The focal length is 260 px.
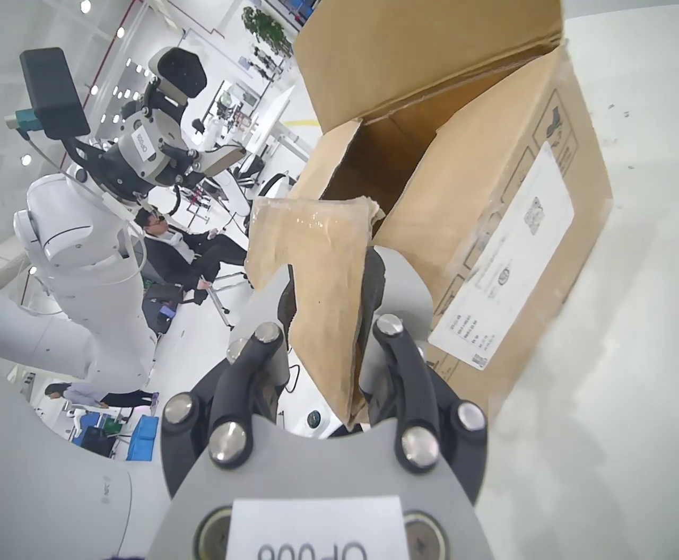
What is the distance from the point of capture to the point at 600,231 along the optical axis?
200mm

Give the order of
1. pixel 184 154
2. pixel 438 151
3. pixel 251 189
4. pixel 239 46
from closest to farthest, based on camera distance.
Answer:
1. pixel 438 151
2. pixel 184 154
3. pixel 251 189
4. pixel 239 46

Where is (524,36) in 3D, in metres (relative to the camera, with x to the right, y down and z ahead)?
(0.106, -0.126, 0.126)

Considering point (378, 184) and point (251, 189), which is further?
point (251, 189)

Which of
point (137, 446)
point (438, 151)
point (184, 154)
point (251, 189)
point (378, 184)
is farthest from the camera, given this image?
point (251, 189)

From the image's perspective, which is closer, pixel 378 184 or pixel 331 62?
pixel 331 62

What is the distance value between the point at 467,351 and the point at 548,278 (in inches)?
3.51

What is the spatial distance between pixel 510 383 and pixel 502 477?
0.248 ft

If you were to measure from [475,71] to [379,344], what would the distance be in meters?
0.193

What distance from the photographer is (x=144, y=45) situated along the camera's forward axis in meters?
5.800

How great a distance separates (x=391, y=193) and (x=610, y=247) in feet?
0.767

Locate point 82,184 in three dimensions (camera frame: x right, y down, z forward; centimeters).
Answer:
(-26.1, -8.5, 25.0)

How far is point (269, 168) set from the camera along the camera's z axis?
431.6cm

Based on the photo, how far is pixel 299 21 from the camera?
509.5cm

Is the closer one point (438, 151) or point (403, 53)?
point (438, 151)

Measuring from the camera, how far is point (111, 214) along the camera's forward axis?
279 mm

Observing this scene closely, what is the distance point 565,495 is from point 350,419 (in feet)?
0.563

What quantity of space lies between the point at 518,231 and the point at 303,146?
228.1cm

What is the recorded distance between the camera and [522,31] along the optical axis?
0.411 ft

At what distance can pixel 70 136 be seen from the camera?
0.195 metres

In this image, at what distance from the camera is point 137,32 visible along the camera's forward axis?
563.4cm

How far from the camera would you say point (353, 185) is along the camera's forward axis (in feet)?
1.105

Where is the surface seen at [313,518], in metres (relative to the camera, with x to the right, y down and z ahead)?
(-0.004, 0.049, 0.046)
